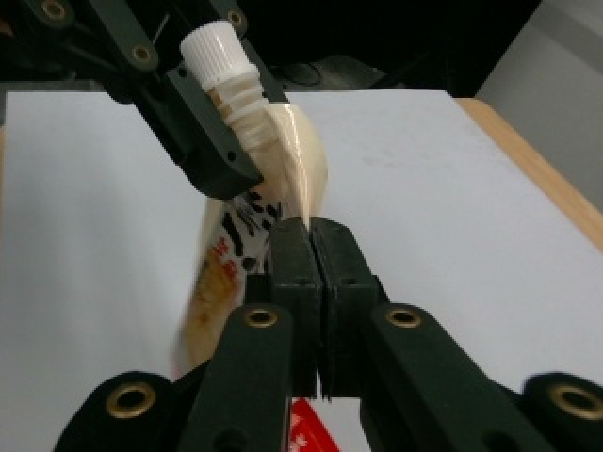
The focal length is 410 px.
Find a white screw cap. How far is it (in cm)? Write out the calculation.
Position in the image: (213, 55)
Opposite edges: (200, 29), (228, 78)
Span in the image = √((228 - 200)² + (78 - 29)²) = 56 px
True span ≈ 1.5 cm
Distance = focal length × true span / span in the image = 410 × 1.5 / 56 = 11.0 cm
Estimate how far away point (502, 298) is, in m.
0.325
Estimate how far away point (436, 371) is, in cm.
5.5
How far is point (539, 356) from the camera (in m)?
0.296
